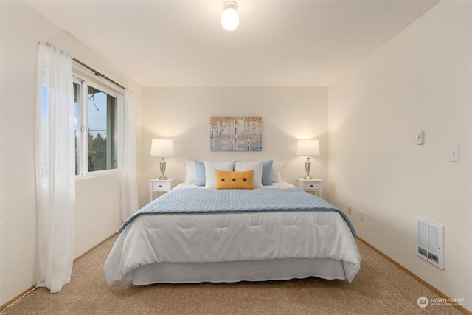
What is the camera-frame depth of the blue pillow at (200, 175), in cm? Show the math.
Edges: (199, 161), (201, 186)
True span across the line of sight ≈ 38.4 cm
Span in pixels = √((201 − 199)² + (186 − 161)²) = 25 px
Focal length ≈ 220 px
Depth = focal length × true span / span in pixels = 220 × 38.4 / 25 = 337.9 cm
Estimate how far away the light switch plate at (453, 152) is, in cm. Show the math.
Edges: (454, 146), (454, 161)
True span across the line of sight ≈ 11.6 cm
Span in pixels = 161 − 146 = 15 px
Depth = focal length × true span / span in pixels = 220 × 11.6 / 15 = 170.1 cm
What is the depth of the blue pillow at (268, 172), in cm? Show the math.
Edges: (267, 160), (266, 185)
True span across the line of sight ≈ 38.1 cm
Span in pixels = √((267 − 266)² + (185 − 160)²) = 25 px
Depth = focal length × true span / span in pixels = 220 × 38.1 / 25 = 335.3 cm
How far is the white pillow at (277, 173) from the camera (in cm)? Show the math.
Edges: (277, 161), (276, 182)
True span across the line of sight ≈ 34.4 cm
Span in pixels = √((277 − 276)² + (182 − 161)²) = 21 px
Depth = focal length × true span / span in pixels = 220 × 34.4 / 21 = 360.4 cm
